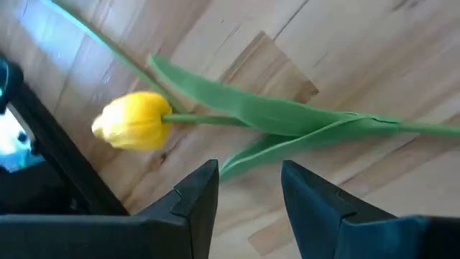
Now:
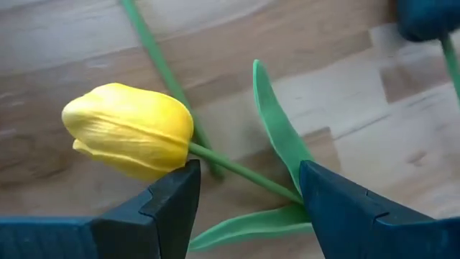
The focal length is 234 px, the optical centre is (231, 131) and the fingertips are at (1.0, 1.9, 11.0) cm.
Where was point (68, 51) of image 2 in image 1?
[93, 79]
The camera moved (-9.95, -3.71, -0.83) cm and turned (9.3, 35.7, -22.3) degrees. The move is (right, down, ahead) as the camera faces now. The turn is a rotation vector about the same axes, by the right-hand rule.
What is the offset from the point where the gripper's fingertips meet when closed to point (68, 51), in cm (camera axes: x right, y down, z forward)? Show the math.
In image 1: (93, 79)
Lens distortion: small
With the camera's turn undone = (93, 79) rotated by (-9.3, -35.7, 22.3) degrees = (-184, -44)
Shift in x = -184 - 68 = -252 px
Pixels from centre = -184 - 231 = -415 px
Depth = (focal length * move right - pixels from centre * move ahead) / shift = (234 * (-9.95) - (-415) * (-0.83)) / (-252) = (-2328.3 - 344.45) / (-252) = -2672.75 / (-252) = 10.6 cm
Right of the camera = (x - centre x) * depth / focal length = (68 - 231) * 10.6 / 234 = -7.4 cm
Down from the camera = (y - centre y) * depth / focal length = (51 - 131) * 10.6 / 234 = -3.6 cm
From the fingertips = (right, down, depth) - fingertips = (-7.4, -3.6, 10.6) - (1.0, 1.9, 11.0) = (-8.4, -5.5, -0.4) cm
Would the fingertips close on that exact spot? no
